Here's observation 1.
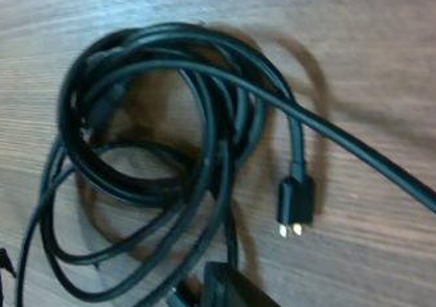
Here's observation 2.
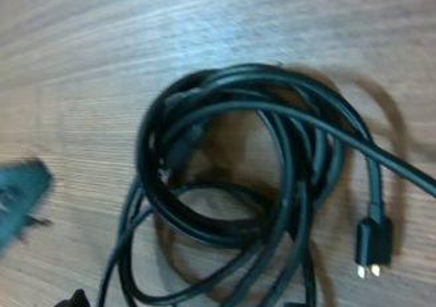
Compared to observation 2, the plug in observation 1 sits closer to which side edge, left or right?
left
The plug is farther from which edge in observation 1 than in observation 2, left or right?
right
